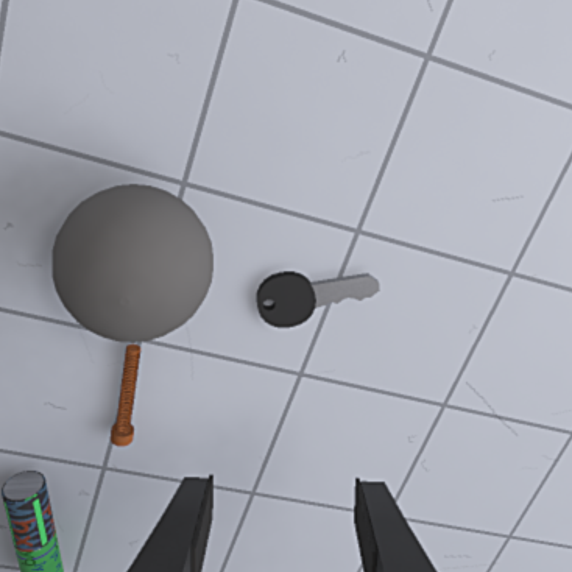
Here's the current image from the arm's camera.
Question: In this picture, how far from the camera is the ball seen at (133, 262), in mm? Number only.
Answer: 150

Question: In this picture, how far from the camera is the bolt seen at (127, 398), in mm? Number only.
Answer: 211

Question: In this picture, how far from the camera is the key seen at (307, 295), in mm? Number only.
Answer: 202

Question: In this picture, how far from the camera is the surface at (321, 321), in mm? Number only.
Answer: 212

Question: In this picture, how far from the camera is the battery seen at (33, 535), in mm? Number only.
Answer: 224

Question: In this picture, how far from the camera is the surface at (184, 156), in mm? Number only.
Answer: 180

